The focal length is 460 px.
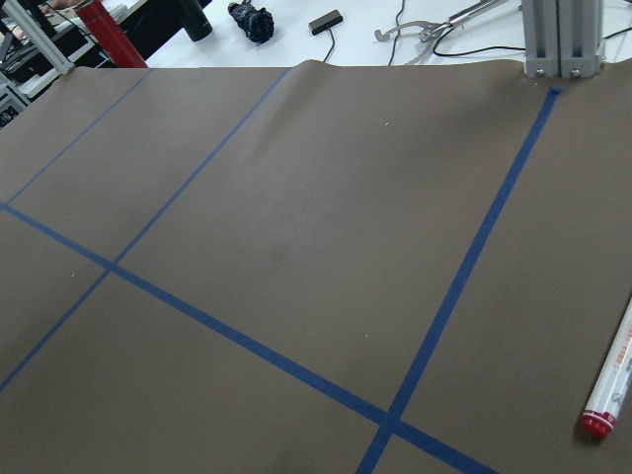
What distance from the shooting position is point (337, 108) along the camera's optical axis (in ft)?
1.935

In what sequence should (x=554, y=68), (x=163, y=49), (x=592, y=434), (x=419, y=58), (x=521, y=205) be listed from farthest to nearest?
(x=163, y=49)
(x=419, y=58)
(x=554, y=68)
(x=521, y=205)
(x=592, y=434)

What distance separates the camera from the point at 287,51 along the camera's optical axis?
1008mm

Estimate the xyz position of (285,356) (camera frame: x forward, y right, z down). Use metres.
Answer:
(0.379, -0.025, 0.101)

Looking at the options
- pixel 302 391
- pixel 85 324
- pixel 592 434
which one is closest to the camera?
pixel 592 434

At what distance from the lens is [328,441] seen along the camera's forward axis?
320 mm

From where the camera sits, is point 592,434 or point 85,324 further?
point 85,324

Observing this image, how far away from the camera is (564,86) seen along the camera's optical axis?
0.446 m

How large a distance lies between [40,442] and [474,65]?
599 millimetres

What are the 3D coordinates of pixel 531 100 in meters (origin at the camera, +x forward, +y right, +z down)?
(0.455, 0.216, -0.135)

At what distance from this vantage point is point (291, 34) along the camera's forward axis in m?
1.055

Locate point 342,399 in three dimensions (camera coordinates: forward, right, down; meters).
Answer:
(0.336, 0.019, 0.121)

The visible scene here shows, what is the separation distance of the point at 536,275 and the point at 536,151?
0.442 ft

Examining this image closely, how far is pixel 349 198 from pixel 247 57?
29.06 inches

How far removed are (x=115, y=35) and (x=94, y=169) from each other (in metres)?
0.511

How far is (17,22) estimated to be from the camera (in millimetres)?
1078

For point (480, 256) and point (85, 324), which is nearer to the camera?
point (480, 256)

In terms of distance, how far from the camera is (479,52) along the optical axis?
726 millimetres

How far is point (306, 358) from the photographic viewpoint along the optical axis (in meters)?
0.370

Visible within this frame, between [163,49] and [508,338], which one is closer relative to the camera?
[508,338]

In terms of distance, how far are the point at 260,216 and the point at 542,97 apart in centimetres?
31.6

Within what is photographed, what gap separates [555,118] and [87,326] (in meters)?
0.531

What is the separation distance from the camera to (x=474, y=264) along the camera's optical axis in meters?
0.365
